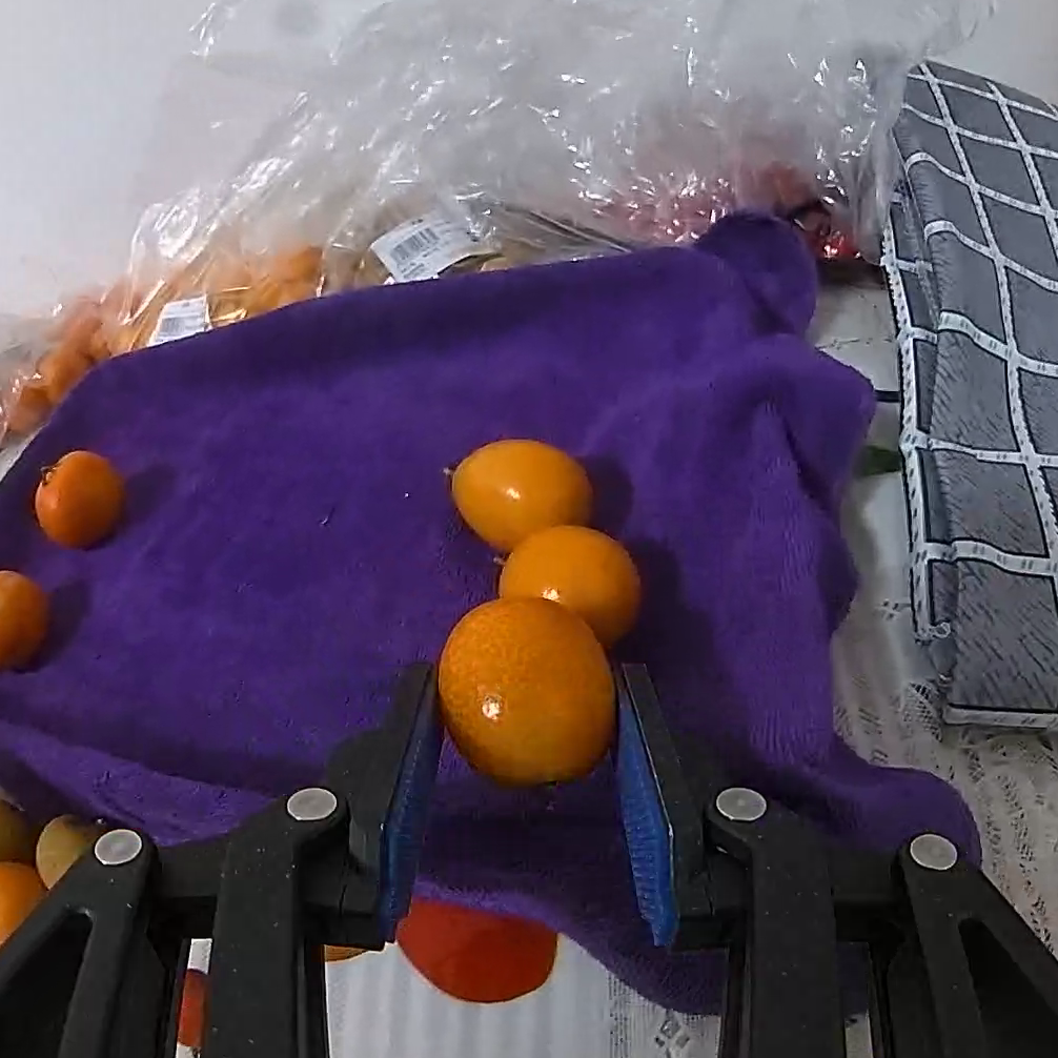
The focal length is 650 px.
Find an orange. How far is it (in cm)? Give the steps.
Location: (522, 672)
Endpoints: (440, 701), (612, 680)
Size in pixels = √((612 − 440)² + (701 − 680)²) = 173 px
True size ≈ 2.9 cm
Depth = focal length × true size / size in pixels = 650 × 2.9 / 173 = 10.9 cm
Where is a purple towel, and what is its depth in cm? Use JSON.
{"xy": [293, 553], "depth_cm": 20.6}
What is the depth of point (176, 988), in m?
0.056
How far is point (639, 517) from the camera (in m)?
0.176
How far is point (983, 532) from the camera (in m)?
0.131
